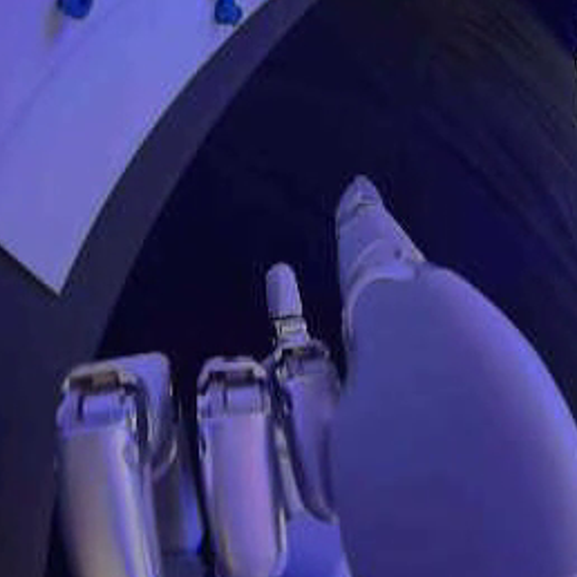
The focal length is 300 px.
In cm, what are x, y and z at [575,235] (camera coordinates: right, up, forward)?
(132.4, 24.8, 98.7)

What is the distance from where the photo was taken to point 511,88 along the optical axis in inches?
43.79

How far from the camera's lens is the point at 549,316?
836 millimetres

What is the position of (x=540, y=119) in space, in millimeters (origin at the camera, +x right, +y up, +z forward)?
(1245, 768, 1125)

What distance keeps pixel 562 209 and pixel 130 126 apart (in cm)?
158.5

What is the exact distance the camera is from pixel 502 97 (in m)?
1.07

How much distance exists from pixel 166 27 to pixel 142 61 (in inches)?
1.15

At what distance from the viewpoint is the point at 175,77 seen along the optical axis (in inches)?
9.95

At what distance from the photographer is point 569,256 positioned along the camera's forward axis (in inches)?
36.98

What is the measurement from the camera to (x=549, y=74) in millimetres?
1325

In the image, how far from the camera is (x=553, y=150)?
1.09 metres

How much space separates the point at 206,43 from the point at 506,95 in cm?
146.2

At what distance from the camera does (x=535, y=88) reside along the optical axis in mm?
1204

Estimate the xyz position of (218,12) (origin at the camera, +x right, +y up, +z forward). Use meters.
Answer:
(-0.078, 0.208, 0.249)

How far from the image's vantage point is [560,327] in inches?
33.14
